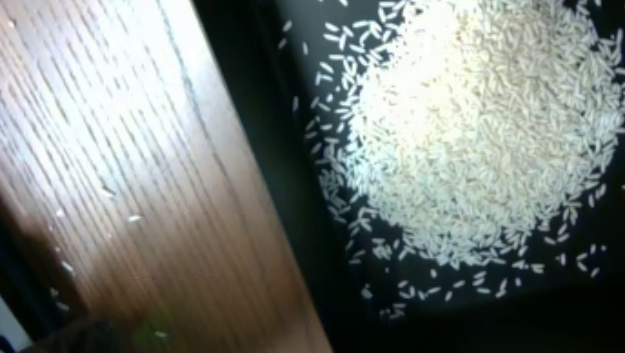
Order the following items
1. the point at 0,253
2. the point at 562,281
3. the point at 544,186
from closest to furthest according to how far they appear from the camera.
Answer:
1. the point at 544,186
2. the point at 562,281
3. the point at 0,253

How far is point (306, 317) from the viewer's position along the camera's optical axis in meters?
0.326

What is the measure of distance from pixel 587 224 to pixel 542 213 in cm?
2.3

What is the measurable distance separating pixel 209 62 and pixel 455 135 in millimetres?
114

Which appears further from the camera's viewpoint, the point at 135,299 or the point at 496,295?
the point at 135,299

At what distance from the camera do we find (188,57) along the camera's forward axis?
268mm

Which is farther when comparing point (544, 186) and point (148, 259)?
point (148, 259)

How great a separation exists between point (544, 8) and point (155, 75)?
173mm

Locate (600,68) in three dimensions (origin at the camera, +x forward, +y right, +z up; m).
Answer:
(0.237, 0.124, 0.046)

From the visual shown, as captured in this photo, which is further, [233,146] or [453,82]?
[233,146]

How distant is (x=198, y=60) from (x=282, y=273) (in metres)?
0.117

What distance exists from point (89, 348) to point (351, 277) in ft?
0.713

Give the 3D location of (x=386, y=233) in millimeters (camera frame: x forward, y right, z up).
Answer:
(290, 37, -28)

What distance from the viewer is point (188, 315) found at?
0.336 metres

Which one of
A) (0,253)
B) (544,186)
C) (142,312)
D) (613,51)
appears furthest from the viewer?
(142,312)

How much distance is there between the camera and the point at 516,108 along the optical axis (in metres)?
0.250

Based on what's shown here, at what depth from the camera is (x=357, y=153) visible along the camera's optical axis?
0.273 meters

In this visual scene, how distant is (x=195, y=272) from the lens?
12.68 inches

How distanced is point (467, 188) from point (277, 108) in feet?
0.313

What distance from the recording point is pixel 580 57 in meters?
0.236

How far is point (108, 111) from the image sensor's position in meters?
0.286

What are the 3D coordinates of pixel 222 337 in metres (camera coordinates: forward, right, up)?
(0.340, -0.048, -0.087)

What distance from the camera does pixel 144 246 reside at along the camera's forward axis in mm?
319
